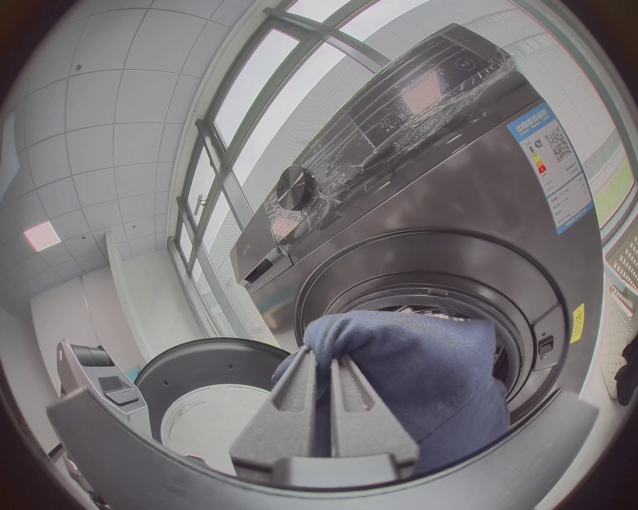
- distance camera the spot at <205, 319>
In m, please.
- About 2.998 m
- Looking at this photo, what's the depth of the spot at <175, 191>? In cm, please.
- About 224.0 cm
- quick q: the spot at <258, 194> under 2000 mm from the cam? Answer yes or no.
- Yes
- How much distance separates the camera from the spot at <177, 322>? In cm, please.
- About 272.0 cm
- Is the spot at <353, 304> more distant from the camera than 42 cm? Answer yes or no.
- No
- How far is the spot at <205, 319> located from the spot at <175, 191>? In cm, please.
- About 249.1 cm
